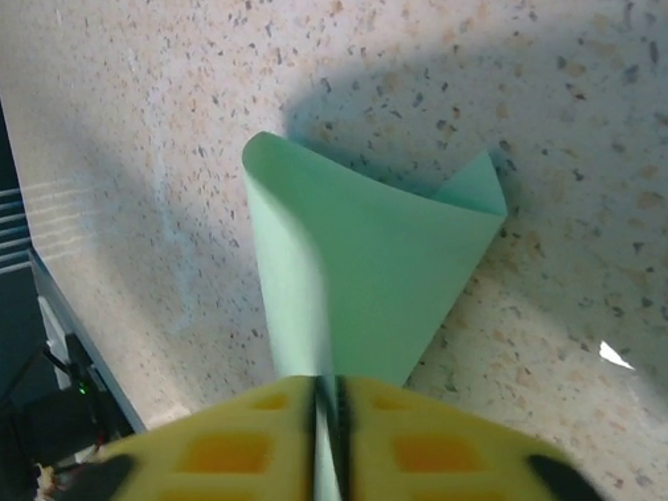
Prompt: left or right of the jaws: the paper located at <386, 270>
Response: Right.

Prompt: How much distance separates the camera from the paper located at <386, 270>? A rough figure will do. Spell it out.
Response: Eleven centimetres.

